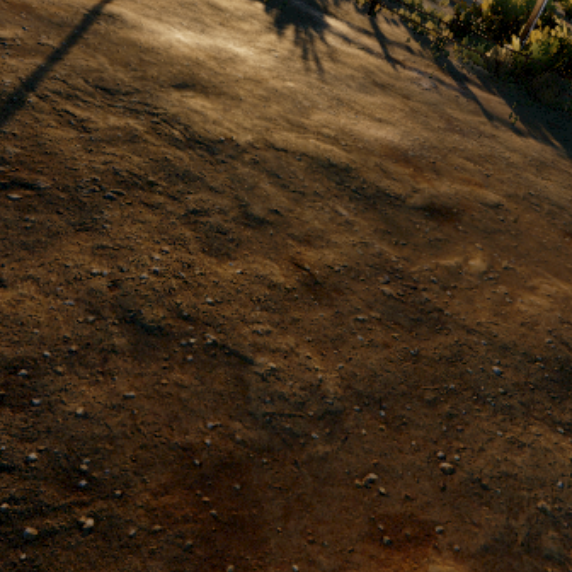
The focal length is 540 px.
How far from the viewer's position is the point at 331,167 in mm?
7997

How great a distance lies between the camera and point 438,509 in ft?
13.2

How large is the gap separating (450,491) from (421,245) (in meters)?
3.73

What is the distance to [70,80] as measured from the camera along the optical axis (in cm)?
753

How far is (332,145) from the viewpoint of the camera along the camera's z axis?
337 inches

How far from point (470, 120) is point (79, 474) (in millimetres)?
11701

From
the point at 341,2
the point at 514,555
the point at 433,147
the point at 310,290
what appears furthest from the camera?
the point at 341,2

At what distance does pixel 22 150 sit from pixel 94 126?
1.08 m

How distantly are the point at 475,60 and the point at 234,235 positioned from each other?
14.3m

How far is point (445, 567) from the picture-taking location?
3.62 metres

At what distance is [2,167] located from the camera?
5.71m

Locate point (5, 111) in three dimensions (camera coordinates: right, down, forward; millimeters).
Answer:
(-3128, -1916, 6519)

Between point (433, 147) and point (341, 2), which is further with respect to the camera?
point (341, 2)

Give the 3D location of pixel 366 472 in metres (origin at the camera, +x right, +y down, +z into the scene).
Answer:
(0.64, 1.47, 4.12)

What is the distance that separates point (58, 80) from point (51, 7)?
8.53 ft

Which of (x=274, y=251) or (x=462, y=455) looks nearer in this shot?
(x=462, y=455)

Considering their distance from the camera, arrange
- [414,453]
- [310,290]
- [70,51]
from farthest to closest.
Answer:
1. [70,51]
2. [310,290]
3. [414,453]

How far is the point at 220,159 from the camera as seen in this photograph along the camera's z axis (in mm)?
7204

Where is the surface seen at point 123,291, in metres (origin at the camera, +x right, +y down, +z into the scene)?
(-1.40, 0.08, 4.83)

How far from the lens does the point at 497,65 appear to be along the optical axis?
56.4 ft

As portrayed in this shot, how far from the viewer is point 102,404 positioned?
3.90 metres

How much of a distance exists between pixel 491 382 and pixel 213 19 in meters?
9.59

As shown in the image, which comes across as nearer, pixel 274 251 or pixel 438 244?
pixel 274 251
